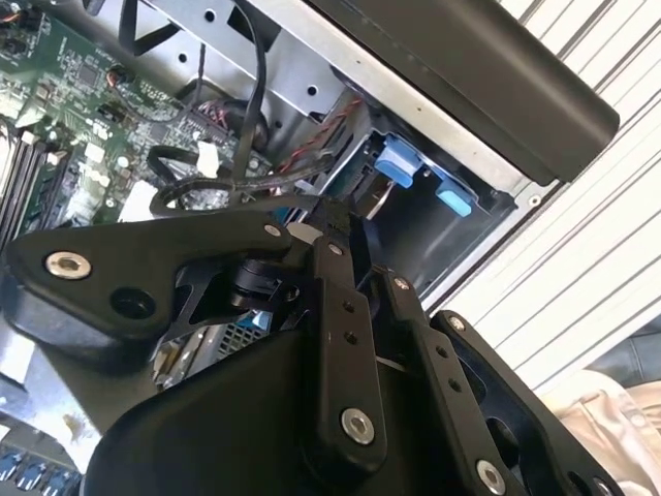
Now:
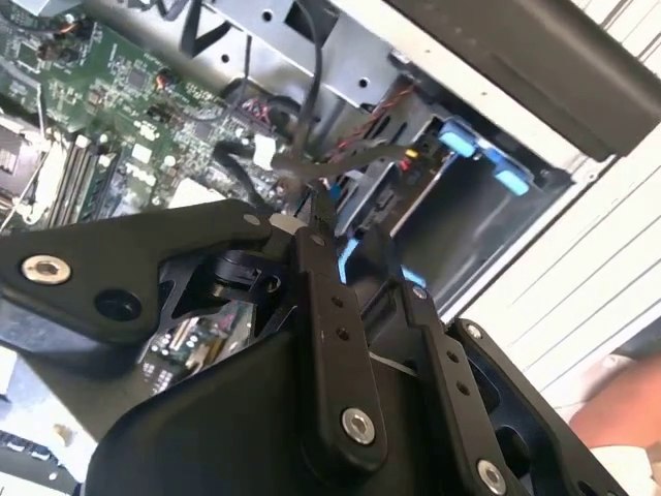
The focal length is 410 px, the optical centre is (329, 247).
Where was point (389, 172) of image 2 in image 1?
[330, 185]
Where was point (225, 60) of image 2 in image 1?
[182, 60]
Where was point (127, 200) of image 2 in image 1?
[80, 201]
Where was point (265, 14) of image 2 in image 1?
[208, 15]
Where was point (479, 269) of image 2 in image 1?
[424, 291]
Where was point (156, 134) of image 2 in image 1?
[109, 134]
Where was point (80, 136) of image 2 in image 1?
[25, 132]
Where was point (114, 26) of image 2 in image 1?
[63, 18]
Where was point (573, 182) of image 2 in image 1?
[516, 206]
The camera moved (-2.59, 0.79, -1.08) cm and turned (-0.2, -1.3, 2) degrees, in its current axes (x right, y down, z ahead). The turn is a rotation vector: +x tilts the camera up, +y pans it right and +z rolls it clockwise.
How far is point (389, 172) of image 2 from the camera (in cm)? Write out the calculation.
In image 1: (330, 185)
Lens distortion: small
Without the rotation = (330, 185) rotated by (0.2, 1.3, -2) degrees = (337, 183)
Disparity in x = 337 - 389 = -52 px
Pixels from centre = 337 - 329 = 8 px
Depth = (focal length * move right - pixels from centre * move ahead) / disparity = (410 * (-2.59) - 8 * (-1.08)) / (-52) = (-1061.9 - (-8.64)) / (-52) = -1053.26 / (-52) = 20.3 cm
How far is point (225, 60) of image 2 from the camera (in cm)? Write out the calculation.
In image 1: (182, 60)
Lens distortion: small
Without the rotation = (182, 60) rotated by (0.2, 1.3, -2) degrees = (186, 65)
Disparity in x = 186 - 225 = -39 px
Pixels from centre = 186 - 329 = -143 px
Depth = (focal length * move right - pixels from centre * move ahead) / disparity = (410 * (-2.59) - (-143) * (-1.08)) / (-39) = (-1061.9 - 154.44) / (-39) = -1216.34 / (-39) = 31.2 cm
